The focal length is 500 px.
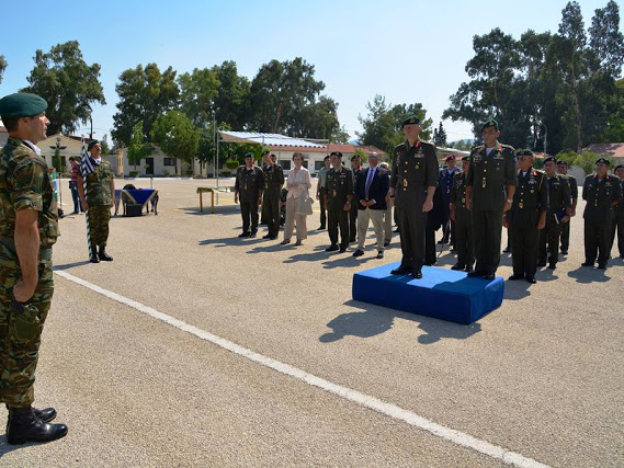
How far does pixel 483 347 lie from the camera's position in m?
4.71

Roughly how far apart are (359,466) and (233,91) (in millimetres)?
77692

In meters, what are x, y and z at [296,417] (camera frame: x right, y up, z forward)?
(-0.10, -1.24, 3.38)

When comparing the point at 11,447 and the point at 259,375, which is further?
the point at 259,375

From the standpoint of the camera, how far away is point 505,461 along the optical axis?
2.88 m

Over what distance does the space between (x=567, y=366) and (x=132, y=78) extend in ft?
257

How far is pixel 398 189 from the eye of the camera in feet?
21.7

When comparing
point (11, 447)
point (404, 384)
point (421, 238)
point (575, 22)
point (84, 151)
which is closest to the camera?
point (11, 447)

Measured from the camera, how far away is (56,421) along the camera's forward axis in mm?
3332

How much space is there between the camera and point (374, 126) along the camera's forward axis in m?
79.7

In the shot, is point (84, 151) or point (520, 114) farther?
point (520, 114)

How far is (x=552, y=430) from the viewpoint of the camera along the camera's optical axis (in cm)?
322

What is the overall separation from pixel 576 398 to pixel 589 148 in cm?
6648

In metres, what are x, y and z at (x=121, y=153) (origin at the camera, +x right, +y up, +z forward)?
(-21.42, 8.99, 55.92)

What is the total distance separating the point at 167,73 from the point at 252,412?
257ft

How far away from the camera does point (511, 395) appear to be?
372cm

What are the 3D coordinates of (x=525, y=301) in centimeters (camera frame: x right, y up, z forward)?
(280, -89, 648)

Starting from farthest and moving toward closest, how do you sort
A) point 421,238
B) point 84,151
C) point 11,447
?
point 84,151 → point 421,238 → point 11,447

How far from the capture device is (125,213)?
52.5ft

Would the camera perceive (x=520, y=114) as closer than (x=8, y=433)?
No

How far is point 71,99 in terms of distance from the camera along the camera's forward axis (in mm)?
69137

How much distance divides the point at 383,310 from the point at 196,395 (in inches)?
112

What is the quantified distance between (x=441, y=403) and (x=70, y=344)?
343 centimetres
